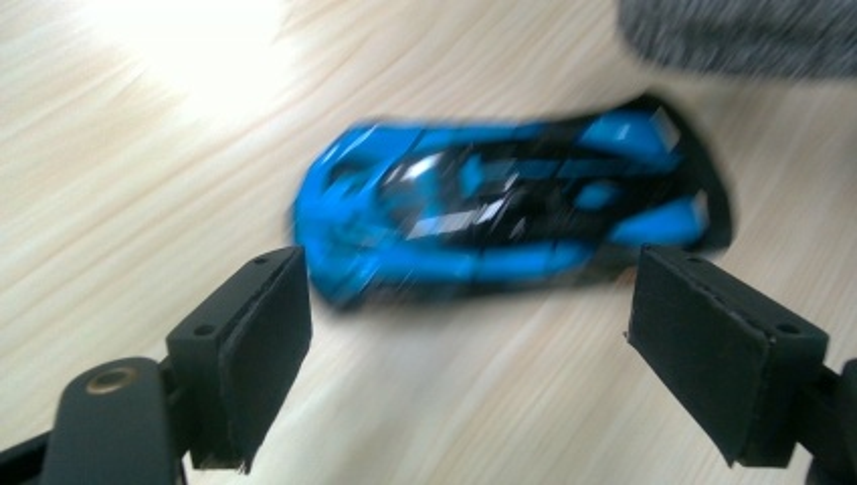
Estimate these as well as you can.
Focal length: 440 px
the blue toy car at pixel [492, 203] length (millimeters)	148
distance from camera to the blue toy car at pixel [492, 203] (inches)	5.8
